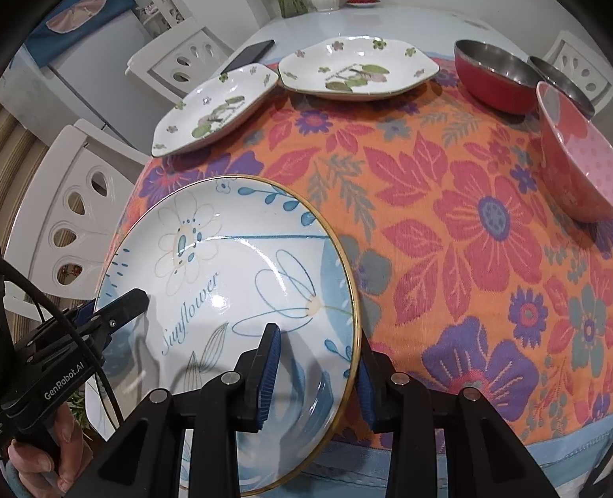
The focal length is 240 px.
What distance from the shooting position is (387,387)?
71mm

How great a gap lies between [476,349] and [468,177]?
13.5cm

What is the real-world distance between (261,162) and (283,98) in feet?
0.376

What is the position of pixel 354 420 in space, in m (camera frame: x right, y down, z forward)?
(0.030, 0.104, 0.120)

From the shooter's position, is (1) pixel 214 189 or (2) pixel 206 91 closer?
(1) pixel 214 189

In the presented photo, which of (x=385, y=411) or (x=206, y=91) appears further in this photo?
(x=206, y=91)

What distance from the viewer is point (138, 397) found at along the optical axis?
122mm

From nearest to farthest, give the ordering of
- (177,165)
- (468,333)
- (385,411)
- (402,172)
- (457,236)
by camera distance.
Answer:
(385,411) < (468,333) < (457,236) < (402,172) < (177,165)

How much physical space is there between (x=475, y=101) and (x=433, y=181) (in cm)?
16.0

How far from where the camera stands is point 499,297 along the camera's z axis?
12.5 cm

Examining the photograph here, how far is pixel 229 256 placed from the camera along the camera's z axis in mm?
153

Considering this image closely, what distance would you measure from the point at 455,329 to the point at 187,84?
2.260 feet

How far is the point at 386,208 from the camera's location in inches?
6.77

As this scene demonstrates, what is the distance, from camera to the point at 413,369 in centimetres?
12.4

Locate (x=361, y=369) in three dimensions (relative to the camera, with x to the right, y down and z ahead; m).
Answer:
(0.022, 0.047, 0.085)

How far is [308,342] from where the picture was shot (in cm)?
11.6

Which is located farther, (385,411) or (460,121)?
(460,121)

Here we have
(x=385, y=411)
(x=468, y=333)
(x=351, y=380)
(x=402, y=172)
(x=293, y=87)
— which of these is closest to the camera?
(x=385, y=411)

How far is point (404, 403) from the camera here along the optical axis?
60 millimetres

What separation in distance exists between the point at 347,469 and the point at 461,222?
0.621 ft

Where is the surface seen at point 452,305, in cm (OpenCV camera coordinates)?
(9.4, 3.4, 13.3)

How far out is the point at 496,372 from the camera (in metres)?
0.106

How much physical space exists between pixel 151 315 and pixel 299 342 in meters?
0.118
